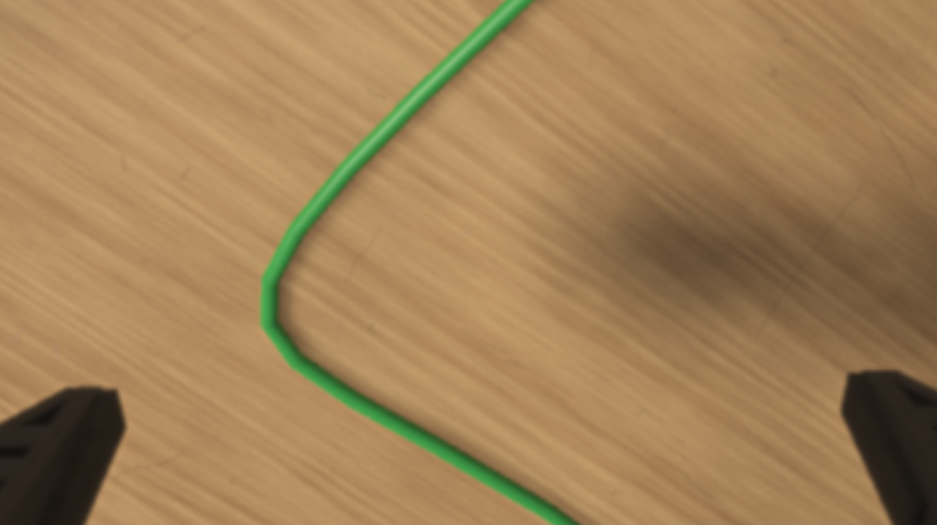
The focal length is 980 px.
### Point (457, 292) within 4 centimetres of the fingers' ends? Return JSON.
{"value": false}

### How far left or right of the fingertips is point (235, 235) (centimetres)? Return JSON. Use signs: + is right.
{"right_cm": -5.0}

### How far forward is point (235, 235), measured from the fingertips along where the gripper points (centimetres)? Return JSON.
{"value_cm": 8.0}

